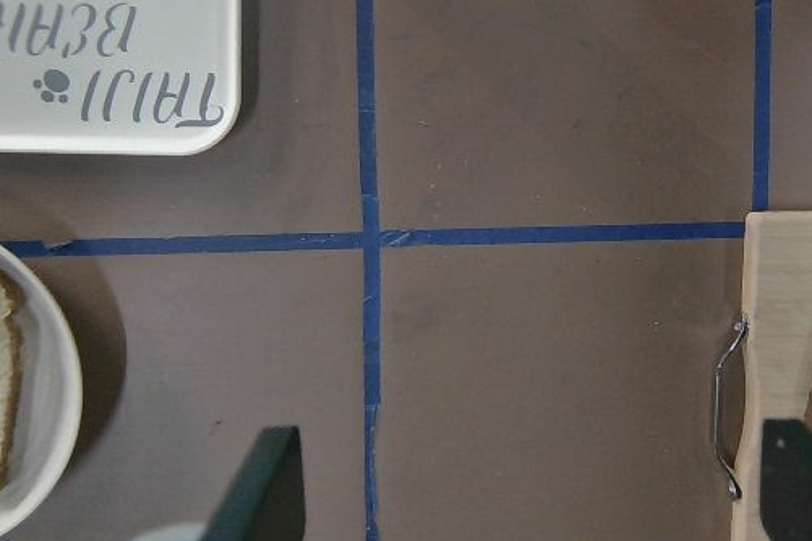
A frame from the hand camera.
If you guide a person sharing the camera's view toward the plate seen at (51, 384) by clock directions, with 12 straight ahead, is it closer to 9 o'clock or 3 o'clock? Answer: 9 o'clock
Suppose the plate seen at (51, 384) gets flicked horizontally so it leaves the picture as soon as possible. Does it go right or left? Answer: Left
